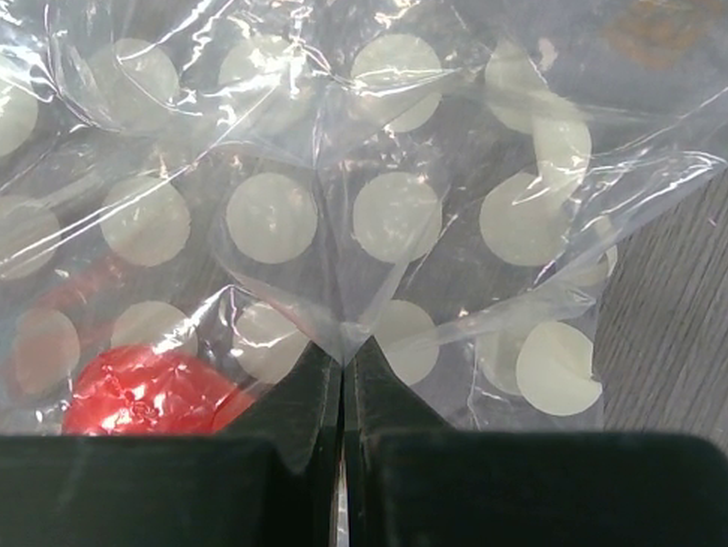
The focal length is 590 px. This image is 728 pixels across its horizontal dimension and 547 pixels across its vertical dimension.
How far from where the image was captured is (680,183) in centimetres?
20.0

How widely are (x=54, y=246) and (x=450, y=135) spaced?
0.13 meters

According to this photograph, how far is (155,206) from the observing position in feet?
0.60

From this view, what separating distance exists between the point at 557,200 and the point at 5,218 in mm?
177

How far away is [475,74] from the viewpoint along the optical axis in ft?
0.61

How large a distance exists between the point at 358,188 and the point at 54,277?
0.10m

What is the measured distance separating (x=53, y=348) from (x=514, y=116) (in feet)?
0.55

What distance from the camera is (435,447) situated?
0.111ft

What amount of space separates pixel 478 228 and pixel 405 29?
2.64 inches

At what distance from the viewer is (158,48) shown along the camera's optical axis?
181 mm

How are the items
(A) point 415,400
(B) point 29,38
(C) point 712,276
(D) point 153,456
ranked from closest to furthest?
1. (D) point 153,456
2. (A) point 415,400
3. (B) point 29,38
4. (C) point 712,276

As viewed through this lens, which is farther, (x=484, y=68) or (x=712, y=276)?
(x=712, y=276)

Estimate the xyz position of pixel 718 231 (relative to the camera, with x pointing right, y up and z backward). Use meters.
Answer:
(0.124, 0.015, -0.205)

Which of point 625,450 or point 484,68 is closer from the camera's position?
point 625,450

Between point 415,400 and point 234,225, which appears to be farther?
point 234,225

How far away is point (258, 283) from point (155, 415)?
52 mm

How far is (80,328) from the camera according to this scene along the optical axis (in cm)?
18.9

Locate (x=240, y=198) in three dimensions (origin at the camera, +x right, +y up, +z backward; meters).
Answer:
(-0.039, 0.024, -0.186)

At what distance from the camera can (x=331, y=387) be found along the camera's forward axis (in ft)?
0.33

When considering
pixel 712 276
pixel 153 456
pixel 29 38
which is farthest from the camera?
pixel 712 276

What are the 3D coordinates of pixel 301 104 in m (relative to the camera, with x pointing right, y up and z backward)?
(-0.019, 0.053, -0.183)

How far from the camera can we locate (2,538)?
30 mm

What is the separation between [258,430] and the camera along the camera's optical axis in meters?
0.08
